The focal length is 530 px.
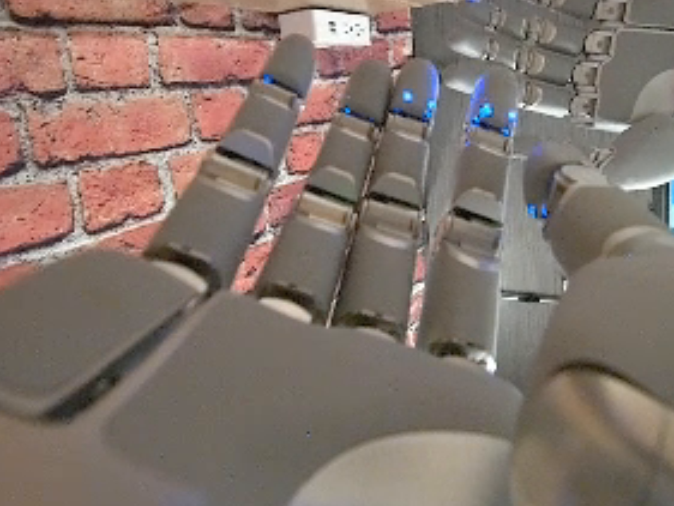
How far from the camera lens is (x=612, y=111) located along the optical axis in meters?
0.326

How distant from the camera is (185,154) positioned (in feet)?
2.303

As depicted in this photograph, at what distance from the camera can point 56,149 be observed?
581mm

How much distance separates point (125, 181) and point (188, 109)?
122mm

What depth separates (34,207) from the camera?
1.874 ft

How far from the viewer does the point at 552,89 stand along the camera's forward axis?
339 millimetres

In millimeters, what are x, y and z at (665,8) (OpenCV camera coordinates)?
(214, -147, 306)

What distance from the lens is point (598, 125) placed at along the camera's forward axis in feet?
1.105

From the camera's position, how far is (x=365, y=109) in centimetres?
13.0

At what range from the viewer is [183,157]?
700mm

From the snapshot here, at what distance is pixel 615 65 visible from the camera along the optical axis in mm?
321

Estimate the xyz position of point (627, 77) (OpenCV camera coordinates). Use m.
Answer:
(0.193, -0.107, 0.319)

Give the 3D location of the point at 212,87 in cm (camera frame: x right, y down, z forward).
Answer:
(-16.2, -20.8, 73.1)
